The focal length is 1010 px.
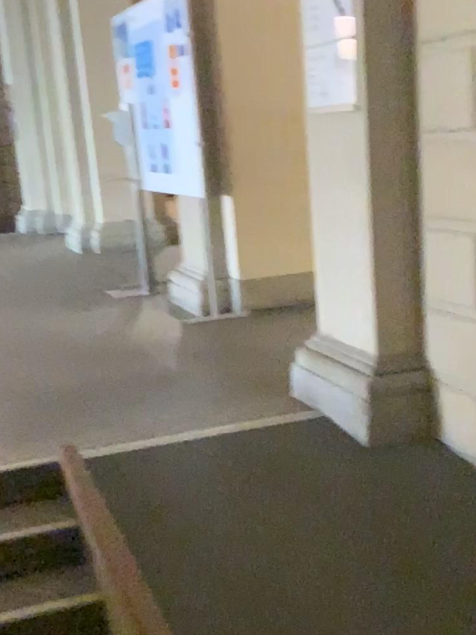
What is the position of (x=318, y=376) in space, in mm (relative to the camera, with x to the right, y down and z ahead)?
(328, 243, 4135)

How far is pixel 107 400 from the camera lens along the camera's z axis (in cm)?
445

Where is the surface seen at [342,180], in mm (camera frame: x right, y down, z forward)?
(401, -526, 3924)

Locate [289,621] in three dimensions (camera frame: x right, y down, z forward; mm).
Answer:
(132, 779, 2572)

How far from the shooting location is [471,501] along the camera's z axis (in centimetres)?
320

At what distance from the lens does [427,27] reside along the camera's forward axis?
340 cm

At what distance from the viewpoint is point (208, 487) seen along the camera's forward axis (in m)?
3.38

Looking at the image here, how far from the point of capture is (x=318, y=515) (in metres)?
3.15

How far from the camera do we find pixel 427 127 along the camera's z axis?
3.51 metres

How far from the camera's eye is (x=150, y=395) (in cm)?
447

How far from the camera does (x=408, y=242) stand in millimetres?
3628

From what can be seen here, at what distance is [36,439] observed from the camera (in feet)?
13.1
